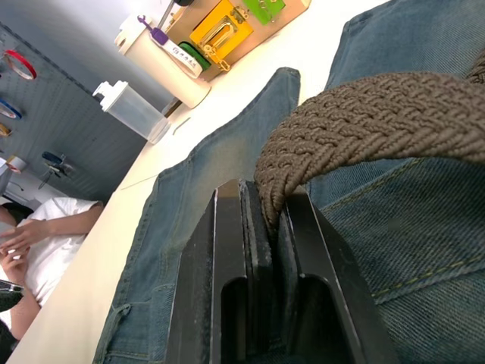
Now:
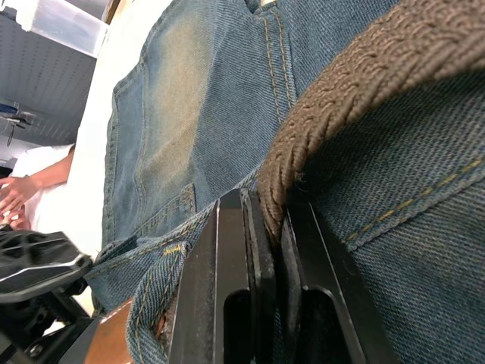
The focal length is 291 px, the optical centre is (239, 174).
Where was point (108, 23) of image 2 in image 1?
[166, 116]
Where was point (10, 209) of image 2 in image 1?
[16, 248]
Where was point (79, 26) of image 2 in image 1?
[145, 115]
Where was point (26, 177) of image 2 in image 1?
[44, 222]
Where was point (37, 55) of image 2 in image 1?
[99, 125]
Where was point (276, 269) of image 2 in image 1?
on the gripper
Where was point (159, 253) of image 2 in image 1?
hidden
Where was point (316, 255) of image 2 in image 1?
on the gripper
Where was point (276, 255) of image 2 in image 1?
on the gripper
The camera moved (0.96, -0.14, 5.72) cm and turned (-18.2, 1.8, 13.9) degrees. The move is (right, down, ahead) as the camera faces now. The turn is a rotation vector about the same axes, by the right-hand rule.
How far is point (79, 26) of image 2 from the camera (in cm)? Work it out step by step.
In image 1: (145, 115)
Lens distortion: small
Corrected for the turn = (145, 115) rotated by (18.2, -1.8, -13.9) degrees = (99, 38)
Parallax in x = 99 - 79 = 20 px
Pixels from centre = 99 - 239 = -140 px
Depth = (focal length * move right - pixels from centre * move ahead) / parallax = (291 * 0.96 - (-140) * 5.72) / 20 = (279.36 - (-800.8)) / 20 = 1080.16 / 20 = 54.0 cm
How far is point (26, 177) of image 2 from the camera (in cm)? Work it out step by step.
In image 1: (44, 222)
Lens distortion: small
Corrected for the turn = (44, 222) rotated by (18.2, -1.8, -13.9) degrees = (42, 176)
Parallax in x = 42 - 26 = 16 px
Pixels from centre = 42 - 239 = -197 px
Depth = (focal length * move right - pixels from centre * move ahead) / parallax = (291 * 0.96 - (-197) * 5.72) / 16 = (279.36 - (-1126.84)) / 16 = 1406.2 / 16 = 87.9 cm
